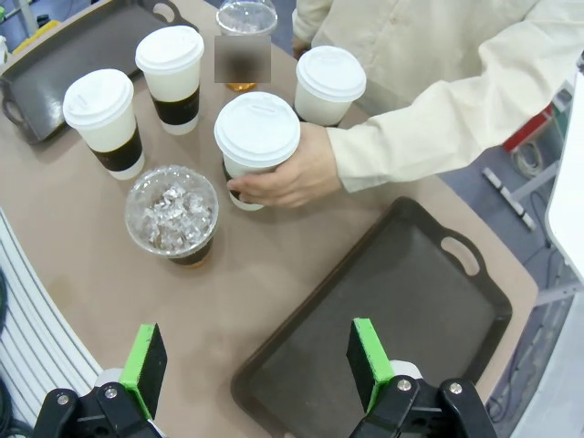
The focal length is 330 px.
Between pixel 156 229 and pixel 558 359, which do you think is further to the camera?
pixel 558 359

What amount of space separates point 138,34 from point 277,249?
54.1cm

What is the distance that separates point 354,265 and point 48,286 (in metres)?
0.447

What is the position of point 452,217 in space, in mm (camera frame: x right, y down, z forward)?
(276, -16, 529)

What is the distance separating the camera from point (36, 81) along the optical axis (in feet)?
1.577

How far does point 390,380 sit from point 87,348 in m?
0.425

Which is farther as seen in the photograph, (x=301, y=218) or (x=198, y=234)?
(x=301, y=218)

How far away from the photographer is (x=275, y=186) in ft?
1.181

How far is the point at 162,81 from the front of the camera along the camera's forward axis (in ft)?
1.207

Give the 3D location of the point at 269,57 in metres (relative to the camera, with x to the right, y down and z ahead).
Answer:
(-0.041, -0.303, 0.538)

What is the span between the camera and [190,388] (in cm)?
37.4

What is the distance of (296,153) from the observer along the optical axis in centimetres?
35.8

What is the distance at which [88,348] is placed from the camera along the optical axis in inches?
14.31

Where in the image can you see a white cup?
[256, 135]

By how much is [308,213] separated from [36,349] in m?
0.506

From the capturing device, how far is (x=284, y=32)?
72.41 inches

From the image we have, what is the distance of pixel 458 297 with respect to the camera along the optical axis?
1.567 ft

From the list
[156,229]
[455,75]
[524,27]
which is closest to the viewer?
[156,229]
